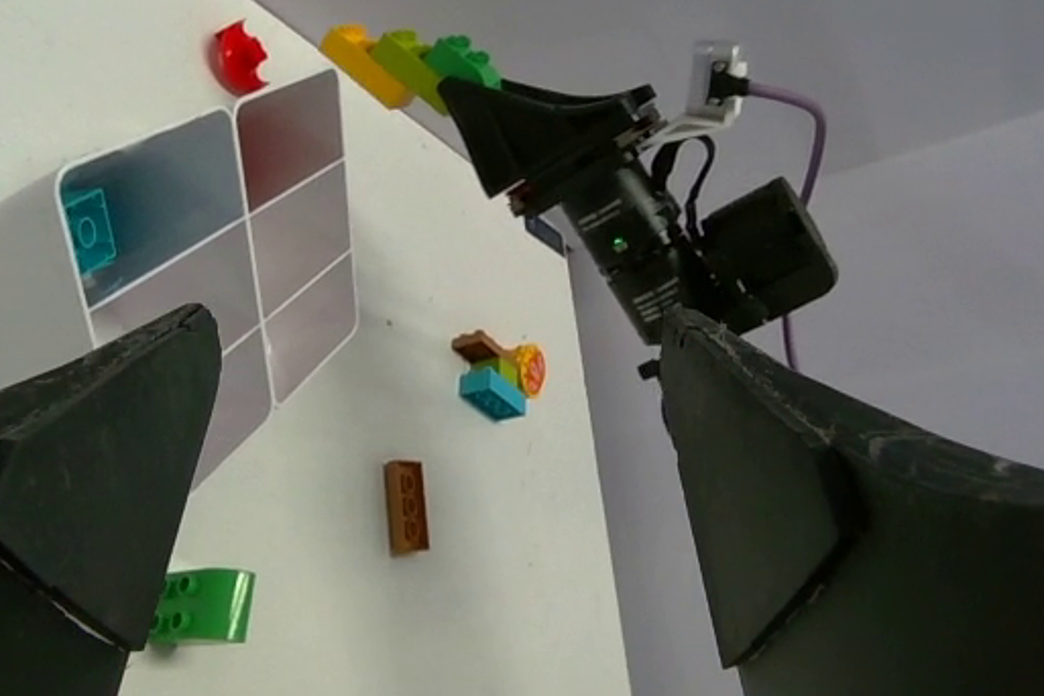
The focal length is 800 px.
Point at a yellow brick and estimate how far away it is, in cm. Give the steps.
Location: (346, 43)
Opposite edges: (332, 30), (405, 103)
Apparent size = √((405 − 332)² + (103 − 30)²) = 103 px
Actual size ≈ 6.4 cm
Distance = focal length × actual size / apparent size = 800 × 6.4 / 103 = 49.7 cm
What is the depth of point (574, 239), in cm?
105.6
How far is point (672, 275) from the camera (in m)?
0.461
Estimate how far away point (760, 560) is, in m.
0.098
